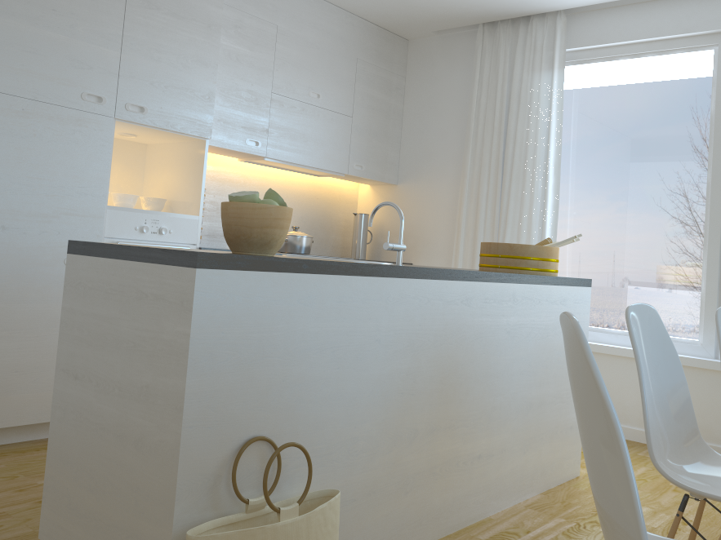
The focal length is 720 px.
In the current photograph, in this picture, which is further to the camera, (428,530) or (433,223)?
(433,223)

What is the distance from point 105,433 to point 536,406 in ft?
6.25

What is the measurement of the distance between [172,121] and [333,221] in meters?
2.11

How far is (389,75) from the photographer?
5.44m

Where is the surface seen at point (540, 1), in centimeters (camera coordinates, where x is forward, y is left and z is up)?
(456, -116, 173)

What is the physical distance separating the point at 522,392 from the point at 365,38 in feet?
10.3

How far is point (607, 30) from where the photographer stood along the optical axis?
15.0ft

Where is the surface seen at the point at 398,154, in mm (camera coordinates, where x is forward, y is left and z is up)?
(5600, -300, 903)

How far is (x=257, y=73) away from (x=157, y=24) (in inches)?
35.6

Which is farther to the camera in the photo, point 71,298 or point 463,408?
point 463,408

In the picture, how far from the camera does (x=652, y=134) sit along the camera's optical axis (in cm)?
449

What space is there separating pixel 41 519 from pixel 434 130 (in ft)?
13.2

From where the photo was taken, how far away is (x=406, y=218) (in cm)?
555

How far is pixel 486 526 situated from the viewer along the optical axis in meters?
2.79

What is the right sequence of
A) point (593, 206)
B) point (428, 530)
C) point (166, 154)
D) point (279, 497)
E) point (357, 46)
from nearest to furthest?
1. point (279, 497)
2. point (428, 530)
3. point (166, 154)
4. point (593, 206)
5. point (357, 46)

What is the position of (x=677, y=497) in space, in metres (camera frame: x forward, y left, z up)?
(3.35, -1.42, -1.02)

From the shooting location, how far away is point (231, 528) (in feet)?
6.03

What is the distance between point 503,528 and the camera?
2.78m

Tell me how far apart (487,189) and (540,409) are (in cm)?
218

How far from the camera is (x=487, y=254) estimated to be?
346 cm

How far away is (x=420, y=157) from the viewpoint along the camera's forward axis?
5.48 m

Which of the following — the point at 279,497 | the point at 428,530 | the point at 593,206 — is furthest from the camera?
the point at 593,206

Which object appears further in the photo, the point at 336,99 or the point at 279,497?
the point at 336,99
